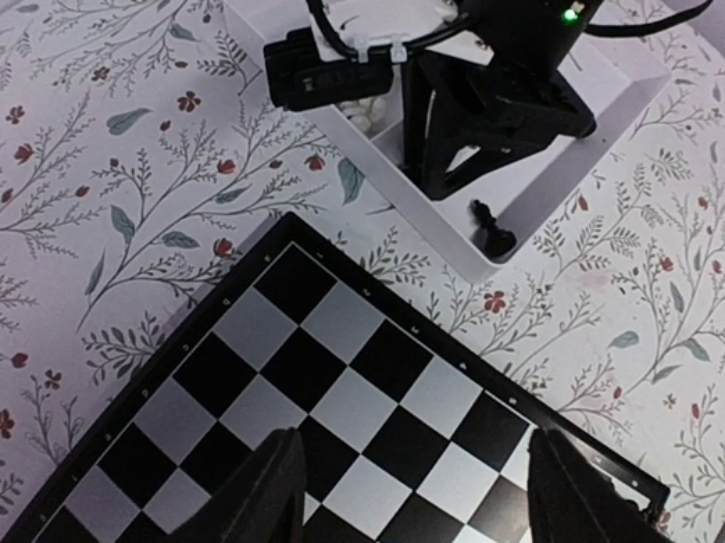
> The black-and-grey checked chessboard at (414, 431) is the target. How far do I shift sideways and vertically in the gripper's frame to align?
0.1 cm left / 10.3 cm down
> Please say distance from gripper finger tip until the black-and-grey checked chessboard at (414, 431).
13.5 cm
